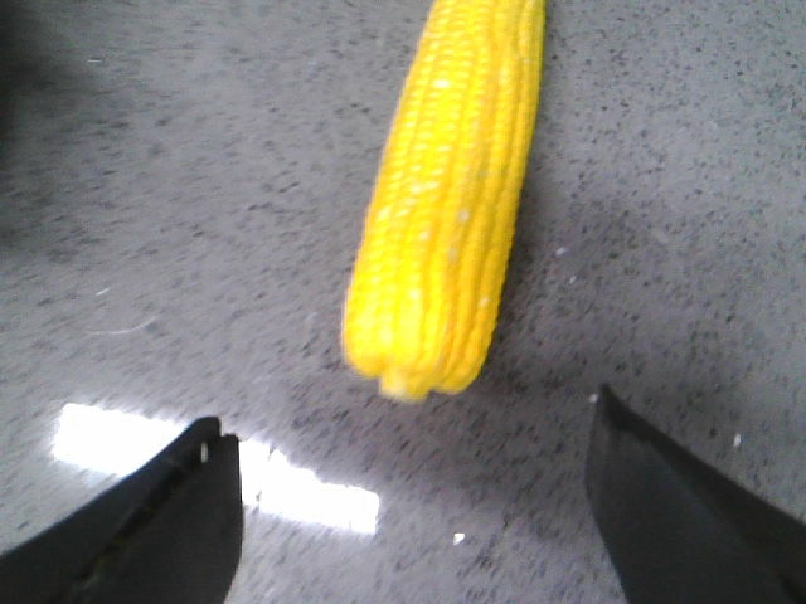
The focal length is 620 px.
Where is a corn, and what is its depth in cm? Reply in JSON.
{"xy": [423, 295], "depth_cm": 19.1}
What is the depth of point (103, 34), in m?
0.255
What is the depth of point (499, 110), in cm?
20.5
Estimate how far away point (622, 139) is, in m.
0.246
